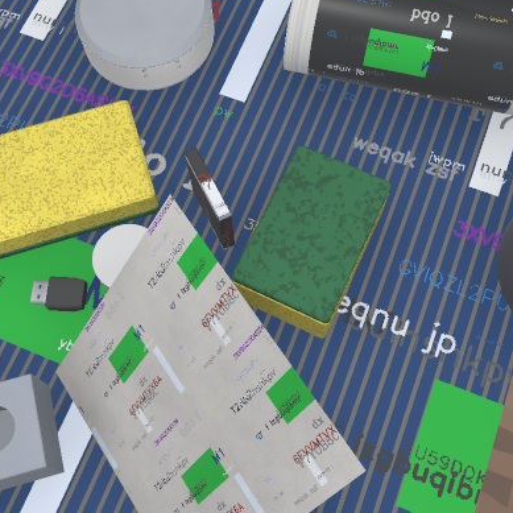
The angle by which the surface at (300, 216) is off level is 0 degrees.
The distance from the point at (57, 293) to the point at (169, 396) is 4in.
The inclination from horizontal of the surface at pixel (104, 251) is 0 degrees.
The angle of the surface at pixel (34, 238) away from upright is 1 degree.
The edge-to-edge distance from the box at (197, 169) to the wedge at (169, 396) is 1in.
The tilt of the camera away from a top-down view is 19 degrees.
